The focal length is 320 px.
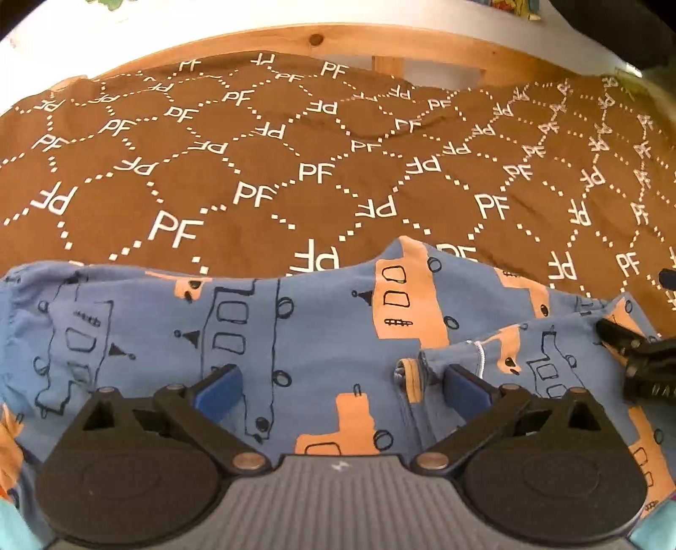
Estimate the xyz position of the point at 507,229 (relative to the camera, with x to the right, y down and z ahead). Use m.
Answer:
(0.137, -0.052, 0.231)

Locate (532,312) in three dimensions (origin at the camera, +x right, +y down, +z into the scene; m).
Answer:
(0.131, 0.013, 0.188)

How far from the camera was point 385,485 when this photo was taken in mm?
53

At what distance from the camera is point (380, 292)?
19.1cm

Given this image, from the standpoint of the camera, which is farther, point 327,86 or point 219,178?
point 327,86

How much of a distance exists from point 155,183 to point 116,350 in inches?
5.37

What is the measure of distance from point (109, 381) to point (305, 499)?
0.381ft

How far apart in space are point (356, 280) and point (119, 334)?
137mm

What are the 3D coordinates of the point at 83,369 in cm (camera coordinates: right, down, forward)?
(-11.9, 3.5, 10.5)

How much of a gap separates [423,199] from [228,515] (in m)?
0.249

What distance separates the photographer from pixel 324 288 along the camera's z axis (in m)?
0.180

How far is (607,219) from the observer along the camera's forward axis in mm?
229

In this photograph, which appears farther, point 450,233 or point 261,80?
point 261,80

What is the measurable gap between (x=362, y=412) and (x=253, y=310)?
3.00 inches

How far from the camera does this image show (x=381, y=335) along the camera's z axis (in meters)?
0.173

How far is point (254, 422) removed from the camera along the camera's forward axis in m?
0.136

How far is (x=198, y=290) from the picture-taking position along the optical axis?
150mm

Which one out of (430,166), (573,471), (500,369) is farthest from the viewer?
(430,166)

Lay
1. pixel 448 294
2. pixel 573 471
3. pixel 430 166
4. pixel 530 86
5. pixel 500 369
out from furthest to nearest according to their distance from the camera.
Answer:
pixel 530 86, pixel 430 166, pixel 448 294, pixel 500 369, pixel 573 471

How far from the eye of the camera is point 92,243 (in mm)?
150

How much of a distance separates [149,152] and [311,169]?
0.494ft

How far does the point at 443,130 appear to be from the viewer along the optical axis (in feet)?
1.073
